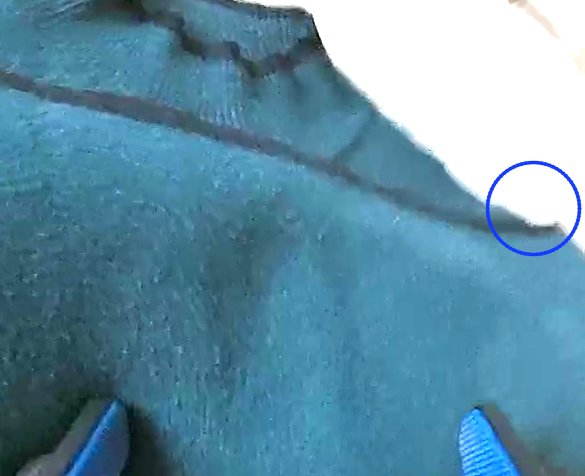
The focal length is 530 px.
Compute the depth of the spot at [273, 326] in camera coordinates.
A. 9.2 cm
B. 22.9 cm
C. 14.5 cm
C
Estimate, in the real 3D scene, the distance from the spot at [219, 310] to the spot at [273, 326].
1.7 cm
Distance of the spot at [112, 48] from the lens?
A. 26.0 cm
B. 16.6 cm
B
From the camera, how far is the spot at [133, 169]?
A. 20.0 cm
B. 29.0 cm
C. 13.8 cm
C
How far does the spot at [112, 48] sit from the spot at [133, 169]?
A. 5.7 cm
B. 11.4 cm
A
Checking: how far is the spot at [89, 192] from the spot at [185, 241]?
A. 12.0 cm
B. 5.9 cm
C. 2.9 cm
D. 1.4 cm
C
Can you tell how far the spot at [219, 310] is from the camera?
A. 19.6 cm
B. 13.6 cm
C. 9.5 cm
B
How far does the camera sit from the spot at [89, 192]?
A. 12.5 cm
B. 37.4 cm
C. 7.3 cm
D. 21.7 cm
A
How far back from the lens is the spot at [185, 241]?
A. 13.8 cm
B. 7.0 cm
A
